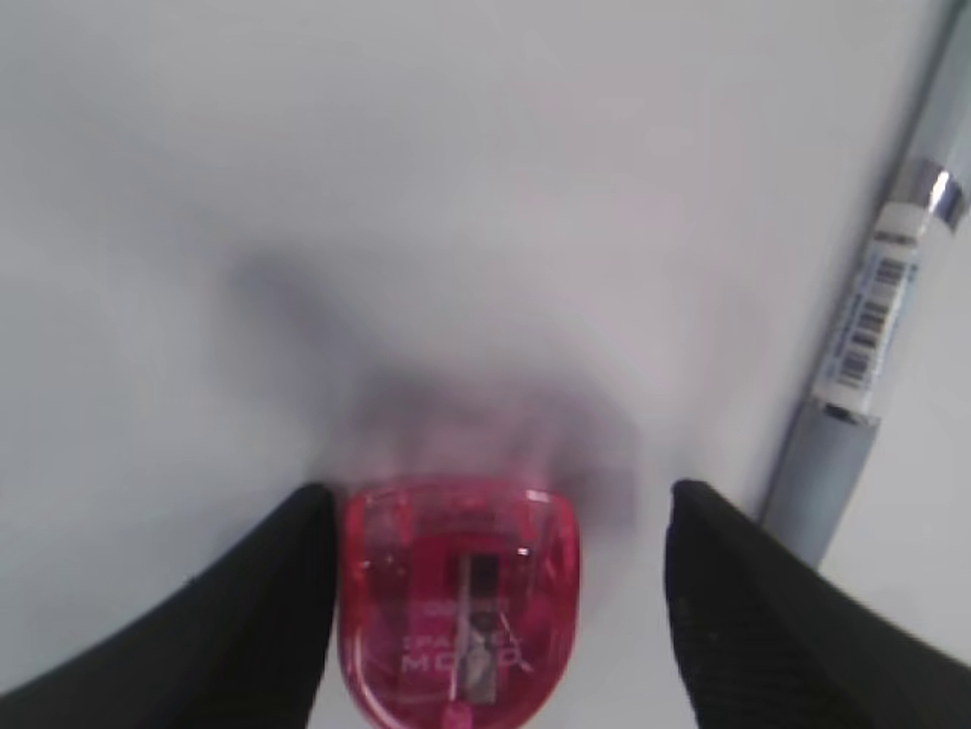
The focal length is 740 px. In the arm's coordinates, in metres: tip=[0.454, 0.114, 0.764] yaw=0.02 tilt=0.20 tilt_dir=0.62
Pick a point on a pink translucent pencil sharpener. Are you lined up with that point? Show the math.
Pink translucent pencil sharpener: pixel (458, 599)
Where the gripper would land: (500, 536)
Gap right in the picture ≈ -0.007 m
Gap up in the picture ≈ -0.005 m
Picture right, in the arm's axes = (cos(yaw), sin(yaw)) = (cos(0.02), sin(0.02)) = (1.000, 0.020)
Picture up, in the arm's axes = (-sin(yaw), cos(yaw)) = (-0.020, 1.000)
Move = gap right × picture right + gap up × picture up = -0.007 × (1.000, 0.020) + (-0.005) × (-0.020, 1.000) = (-0.007, -0.005) m
Goal = tip + move = (0.454, 0.114) + (-0.007, -0.005) = (0.447, 0.109) m
Distance to move = √((-0.007)² + (-0.005)²) = 0.009 m
Lined up (within 0.02 m)? 0.009 < 0.02, so yes
